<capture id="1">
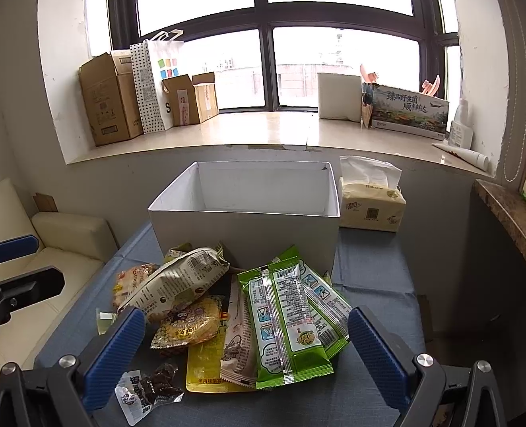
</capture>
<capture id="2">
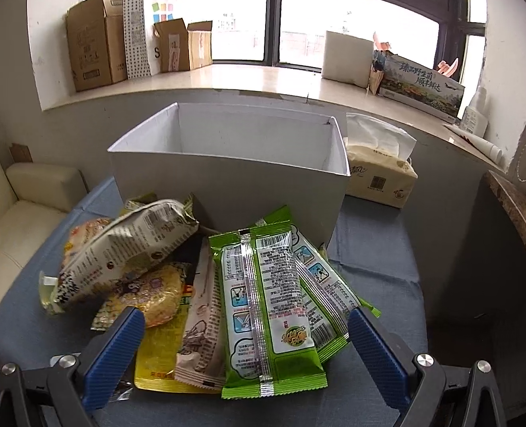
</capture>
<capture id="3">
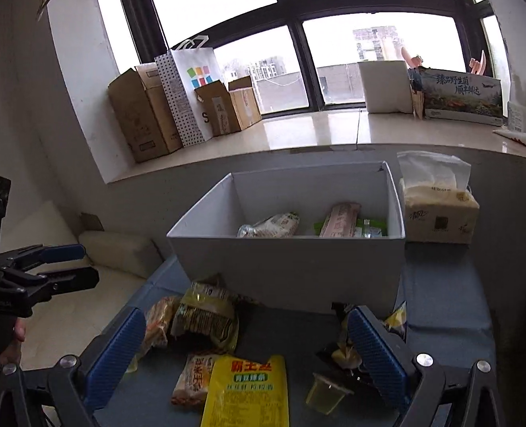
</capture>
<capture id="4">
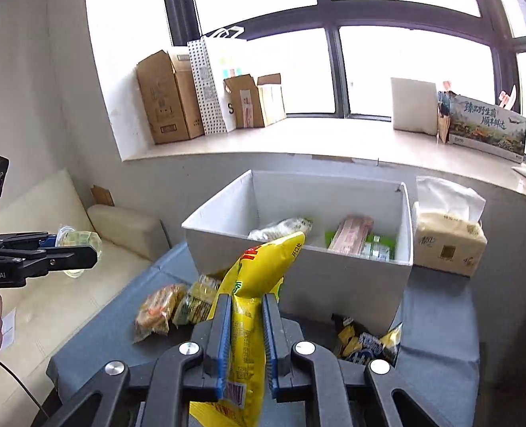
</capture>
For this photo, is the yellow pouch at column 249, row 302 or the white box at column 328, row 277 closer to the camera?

the yellow pouch

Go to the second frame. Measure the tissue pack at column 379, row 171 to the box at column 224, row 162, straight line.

26.5 cm

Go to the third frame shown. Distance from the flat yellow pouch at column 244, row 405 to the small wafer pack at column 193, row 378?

6.9 cm

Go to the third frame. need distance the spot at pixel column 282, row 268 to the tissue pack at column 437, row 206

25.6 cm

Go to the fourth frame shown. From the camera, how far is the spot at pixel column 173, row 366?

6.3 cm

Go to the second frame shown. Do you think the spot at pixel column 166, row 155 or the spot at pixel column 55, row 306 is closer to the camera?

the spot at pixel column 55, row 306

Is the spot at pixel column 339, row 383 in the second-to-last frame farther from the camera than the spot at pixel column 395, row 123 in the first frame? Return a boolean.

false

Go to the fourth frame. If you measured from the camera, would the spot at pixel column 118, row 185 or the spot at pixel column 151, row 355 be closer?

the spot at pixel column 151, row 355

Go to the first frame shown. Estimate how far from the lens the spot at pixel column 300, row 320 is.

24.1 cm

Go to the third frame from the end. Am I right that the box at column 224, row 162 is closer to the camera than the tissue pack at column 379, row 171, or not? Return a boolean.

true

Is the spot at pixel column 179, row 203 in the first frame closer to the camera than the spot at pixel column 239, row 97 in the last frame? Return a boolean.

true

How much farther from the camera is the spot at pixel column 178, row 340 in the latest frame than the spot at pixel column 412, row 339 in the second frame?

6.7 cm

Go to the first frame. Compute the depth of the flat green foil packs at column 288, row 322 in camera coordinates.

24.3 cm

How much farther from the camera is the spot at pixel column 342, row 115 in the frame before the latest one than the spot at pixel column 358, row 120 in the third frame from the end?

35.4 cm

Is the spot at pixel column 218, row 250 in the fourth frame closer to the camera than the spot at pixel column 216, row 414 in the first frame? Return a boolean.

false

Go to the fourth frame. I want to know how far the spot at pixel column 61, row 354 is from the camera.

25.1 cm

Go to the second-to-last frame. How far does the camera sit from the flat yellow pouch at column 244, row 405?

18.5 cm

